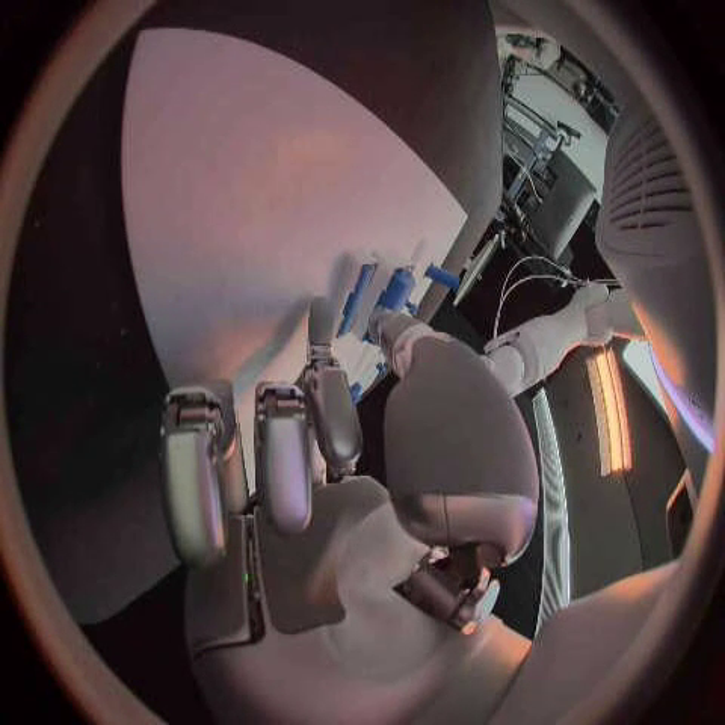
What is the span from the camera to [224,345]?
0.293ft

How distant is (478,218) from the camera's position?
0.357 meters

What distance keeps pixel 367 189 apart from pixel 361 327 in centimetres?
9.4

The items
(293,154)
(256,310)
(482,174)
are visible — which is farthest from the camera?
(482,174)

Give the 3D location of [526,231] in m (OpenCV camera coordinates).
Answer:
(0.673, -0.415, 0.592)

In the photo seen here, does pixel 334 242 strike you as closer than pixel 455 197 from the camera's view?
Yes

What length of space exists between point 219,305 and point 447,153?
0.646ft

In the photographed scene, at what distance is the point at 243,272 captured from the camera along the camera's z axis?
0.252 feet

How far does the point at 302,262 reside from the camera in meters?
0.101

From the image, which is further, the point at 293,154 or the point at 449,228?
the point at 449,228

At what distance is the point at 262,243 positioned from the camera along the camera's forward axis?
3.00 inches

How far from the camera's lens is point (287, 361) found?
145 mm

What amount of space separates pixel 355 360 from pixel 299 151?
0.221 metres

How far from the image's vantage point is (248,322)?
0.311 feet

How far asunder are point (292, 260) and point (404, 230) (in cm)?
11.0

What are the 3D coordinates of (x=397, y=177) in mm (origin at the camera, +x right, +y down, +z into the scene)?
(26, -97, 113)

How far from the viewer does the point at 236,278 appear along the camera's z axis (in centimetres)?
7.6

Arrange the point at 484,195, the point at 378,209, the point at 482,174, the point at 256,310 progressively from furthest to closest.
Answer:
the point at 484,195, the point at 482,174, the point at 378,209, the point at 256,310

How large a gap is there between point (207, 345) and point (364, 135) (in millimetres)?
112

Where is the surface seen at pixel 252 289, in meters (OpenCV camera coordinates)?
(-0.050, -0.027, 0.086)

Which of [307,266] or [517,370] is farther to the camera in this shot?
[517,370]

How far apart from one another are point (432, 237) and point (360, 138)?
17.3 centimetres

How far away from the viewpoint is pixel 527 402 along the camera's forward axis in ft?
7.933
